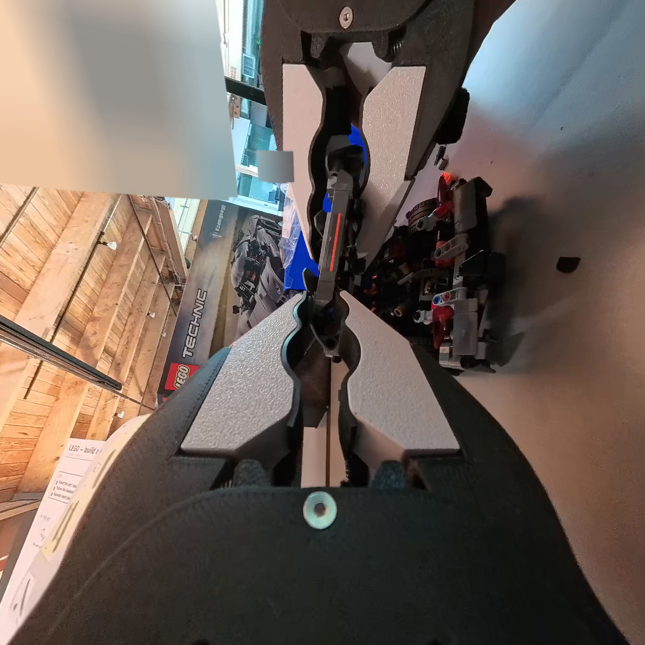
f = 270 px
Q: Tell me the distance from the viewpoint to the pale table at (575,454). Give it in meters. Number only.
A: 0.123
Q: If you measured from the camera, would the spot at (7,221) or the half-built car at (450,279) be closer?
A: half-built car at (450,279)
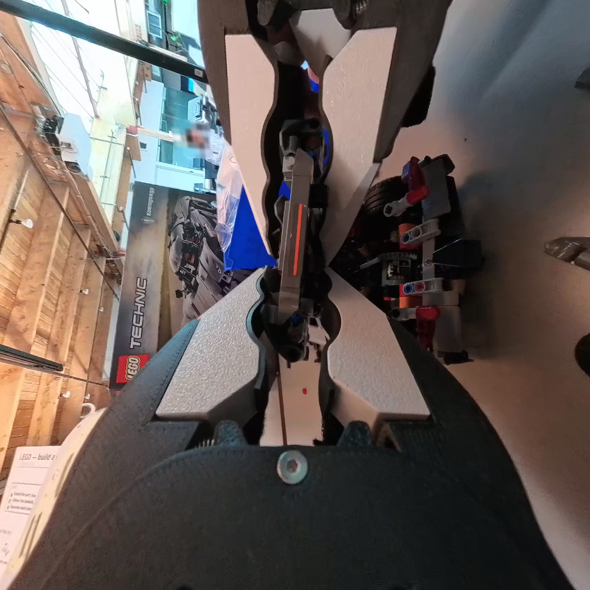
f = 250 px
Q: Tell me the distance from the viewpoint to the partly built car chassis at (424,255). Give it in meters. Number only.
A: 0.148
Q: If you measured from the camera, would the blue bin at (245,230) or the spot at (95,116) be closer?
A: blue bin at (245,230)
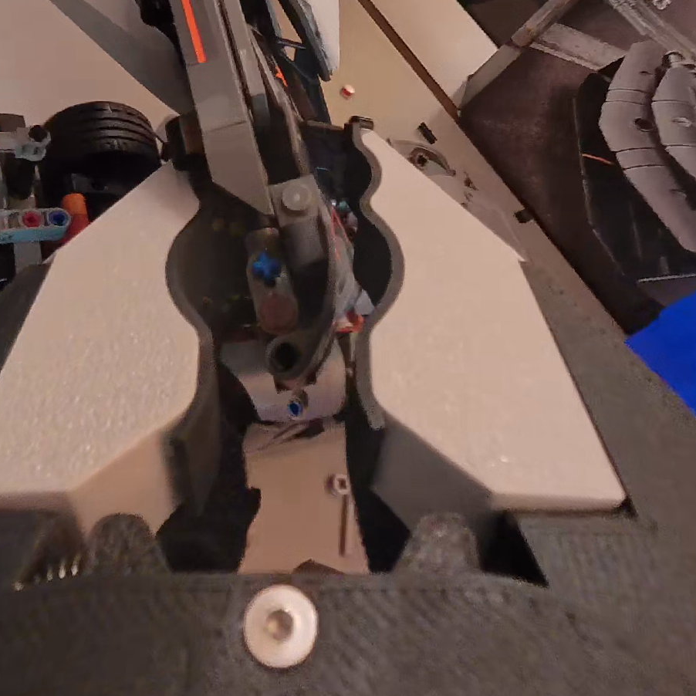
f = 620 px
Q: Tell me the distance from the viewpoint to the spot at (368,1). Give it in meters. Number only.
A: 0.456
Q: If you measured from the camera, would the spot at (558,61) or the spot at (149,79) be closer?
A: spot at (149,79)
